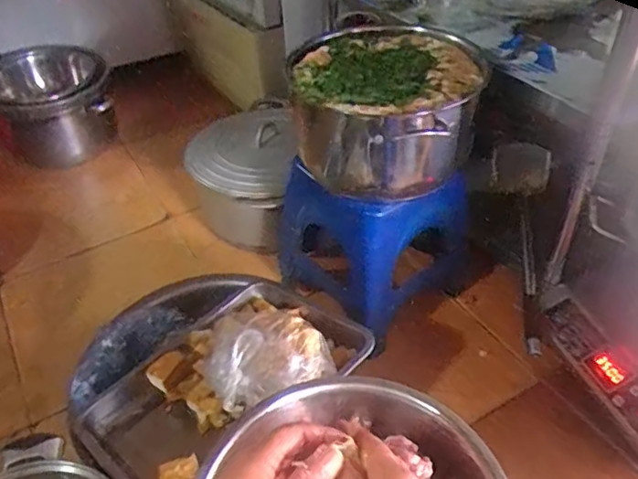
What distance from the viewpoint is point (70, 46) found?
1.950 meters

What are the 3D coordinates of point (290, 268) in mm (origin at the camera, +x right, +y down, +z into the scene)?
(-59, 59, 1184)

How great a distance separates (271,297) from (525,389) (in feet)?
1.577

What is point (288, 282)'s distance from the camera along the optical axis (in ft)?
3.917

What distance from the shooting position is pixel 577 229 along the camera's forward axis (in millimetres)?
1046

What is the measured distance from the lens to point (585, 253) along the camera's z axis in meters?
1.039

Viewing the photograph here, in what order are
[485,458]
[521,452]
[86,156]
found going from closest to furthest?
[485,458] → [521,452] → [86,156]

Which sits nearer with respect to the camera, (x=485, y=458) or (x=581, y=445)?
(x=485, y=458)

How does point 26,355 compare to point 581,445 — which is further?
point 26,355

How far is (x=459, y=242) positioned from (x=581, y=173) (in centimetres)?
29.5

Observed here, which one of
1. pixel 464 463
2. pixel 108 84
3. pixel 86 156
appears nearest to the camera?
pixel 464 463

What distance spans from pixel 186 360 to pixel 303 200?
1.182ft

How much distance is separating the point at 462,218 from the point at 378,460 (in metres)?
0.828

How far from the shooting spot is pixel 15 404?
1211 millimetres

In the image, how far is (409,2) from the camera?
1.267 meters

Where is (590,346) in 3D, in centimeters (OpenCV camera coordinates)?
(46.7, 18.5, 99.5)

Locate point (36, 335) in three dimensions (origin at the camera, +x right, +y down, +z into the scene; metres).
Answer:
(-0.583, 0.197, 1.191)

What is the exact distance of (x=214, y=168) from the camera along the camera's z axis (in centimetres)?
132.6

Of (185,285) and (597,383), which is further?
(185,285)

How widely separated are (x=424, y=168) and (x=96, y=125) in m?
1.291

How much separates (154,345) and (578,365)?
2.390 feet

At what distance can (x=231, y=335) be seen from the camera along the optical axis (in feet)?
2.758

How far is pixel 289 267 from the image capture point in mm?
1182
